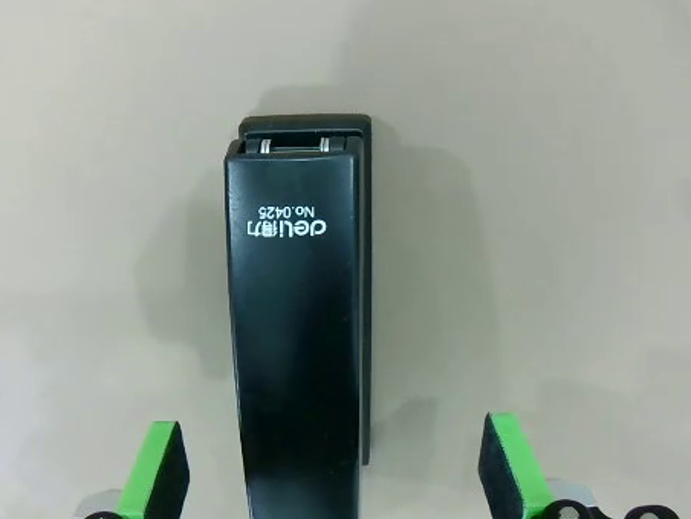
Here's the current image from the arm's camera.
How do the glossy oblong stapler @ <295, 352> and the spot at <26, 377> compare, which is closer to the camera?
glossy oblong stapler @ <295, 352>

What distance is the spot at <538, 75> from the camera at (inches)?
5.1

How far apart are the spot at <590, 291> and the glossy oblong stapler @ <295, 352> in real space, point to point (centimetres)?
9.5

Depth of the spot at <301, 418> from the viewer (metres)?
0.119

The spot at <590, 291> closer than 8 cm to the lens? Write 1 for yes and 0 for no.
0

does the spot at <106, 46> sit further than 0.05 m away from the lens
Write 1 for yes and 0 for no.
1

